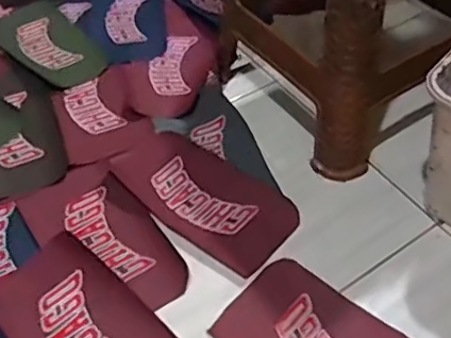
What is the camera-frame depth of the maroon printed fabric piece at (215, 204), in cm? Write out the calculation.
Opposite edges: (132, 148), (279, 248)
True span across the view ≈ 26.5 cm
Span in pixels = sqrt((279 - 132)^2 + (248 - 148)^2) = 178 px
Focal length ≈ 610 px
Depth = focal length * true span / span in pixels = 610 * 26.5 / 178 = 90.8 cm
